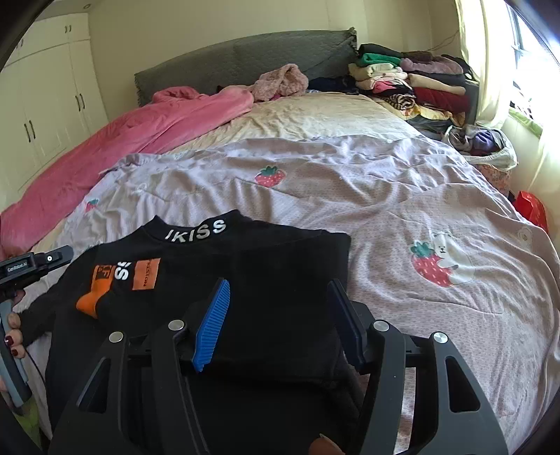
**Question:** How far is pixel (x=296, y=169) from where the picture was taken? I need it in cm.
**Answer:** about 37.9 cm

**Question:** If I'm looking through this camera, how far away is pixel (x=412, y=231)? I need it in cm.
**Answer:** about 24.0 cm

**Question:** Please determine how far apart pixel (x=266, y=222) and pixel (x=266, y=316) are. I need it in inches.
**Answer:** about 5.0 in

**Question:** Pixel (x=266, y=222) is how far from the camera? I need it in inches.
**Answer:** about 11.0 in

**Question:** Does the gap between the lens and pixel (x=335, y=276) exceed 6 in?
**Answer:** yep

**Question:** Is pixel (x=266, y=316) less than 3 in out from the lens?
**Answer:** nope

